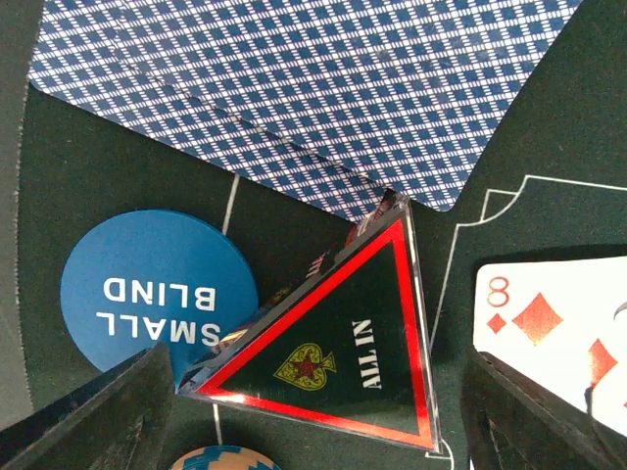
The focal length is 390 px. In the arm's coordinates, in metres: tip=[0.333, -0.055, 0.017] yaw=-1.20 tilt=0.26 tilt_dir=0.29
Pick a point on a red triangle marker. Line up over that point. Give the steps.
Red triangle marker: at (333, 343)
Spot straight below the gripper: (317, 370)
Error right in the image ≈ 0.003 m
Error up in the image ≈ 0.011 m
Image right, in the arm's axes = (cos(yaw), sin(yaw)) = (cos(-1.20), sin(-1.20)) = (0.362, -0.932)
Image up, in the arm's axes = (-sin(yaw), cos(yaw)) = (0.932, 0.362)
Move = error right × image right + error up × image up = 0.003 × (0.362, -0.932) + 0.011 × (0.932, 0.362) = (0.011, 0.001) m
Target = tip + move = (0.333, -0.055) + (0.011, 0.001) = (0.344, -0.054) m
Distance to move = √(0.011² + 0.001²) = 0.011 m
Already lined up (within 0.02 m)? 0.011 < 0.02, so yes
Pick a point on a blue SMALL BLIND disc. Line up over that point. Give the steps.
Blue SMALL BLIND disc: at (147, 285)
Spot straight below the gripper: (317, 370)
Error right in the image ≈ -0.042 m
Error up in the image ≈ 0.022 m
Image right, in the arm's axes = (cos(yaw), sin(yaw)) = (cos(-1.20), sin(-1.20)) = (0.362, -0.932)
Image up, in the arm's axes = (-sin(yaw), cos(yaw)) = (0.932, 0.362)
Move = error right × image right + error up × image up = -0.042 × (0.362, -0.932) + 0.022 × (0.932, 0.362) = (0.005, 0.047) m
Target = tip + move = (0.333, -0.055) + (0.005, 0.047) = (0.338, -0.008) m
Distance to move = √(0.005² + 0.047²) = 0.047 m
Already lined up (within 0.02 m)? 0.047 ≥ 0.02, so no
